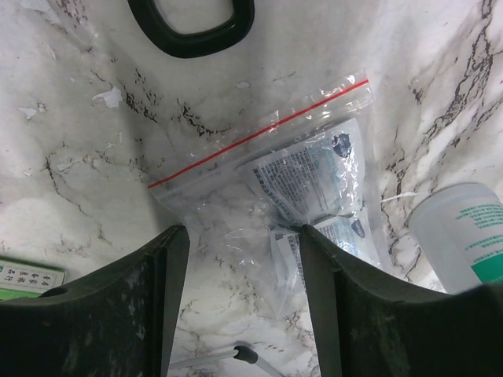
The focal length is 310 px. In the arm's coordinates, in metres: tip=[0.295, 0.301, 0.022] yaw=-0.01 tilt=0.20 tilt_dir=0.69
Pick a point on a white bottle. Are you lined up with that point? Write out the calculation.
White bottle: at (457, 225)
Spot straight below the gripper: (240, 222)
Error right in the image ≈ 0.099 m
Error up in the image ≈ 0.005 m
Image right, in the arm's axes = (cos(yaw), sin(yaw)) = (cos(-0.01), sin(-0.01)) = (1.000, -0.010)
Image up, in the arm's axes = (-sin(yaw), cos(yaw)) = (0.010, 1.000)
Move = error right × image right + error up × image up = 0.099 × (1.000, -0.010) + 0.005 × (0.010, 1.000) = (0.099, 0.004) m
New position = tip + move = (0.295, 0.301) + (0.099, 0.004) = (0.394, 0.305) m
Distance to move = √(0.099² + 0.004²) = 0.099 m
Lined up (within 0.02 m)? 0.099 ≥ 0.02, so no
